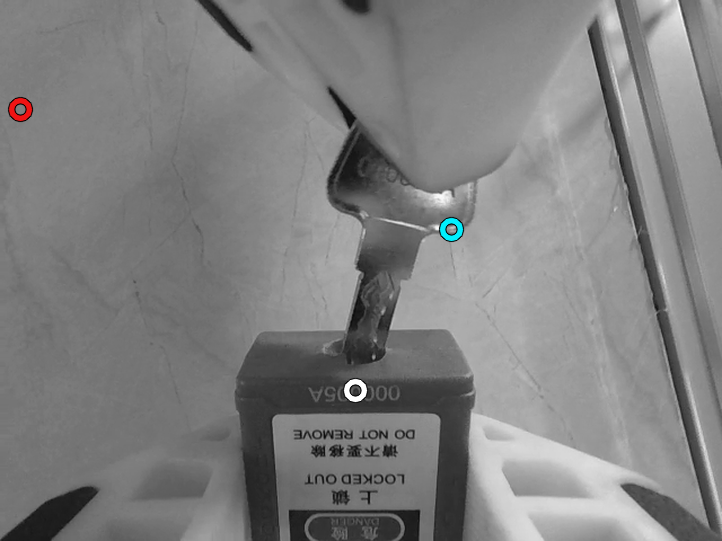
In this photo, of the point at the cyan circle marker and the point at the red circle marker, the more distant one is the point at the red circle marker.
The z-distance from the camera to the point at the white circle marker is 6.6 cm.
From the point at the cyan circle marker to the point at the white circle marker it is 2.9 cm.
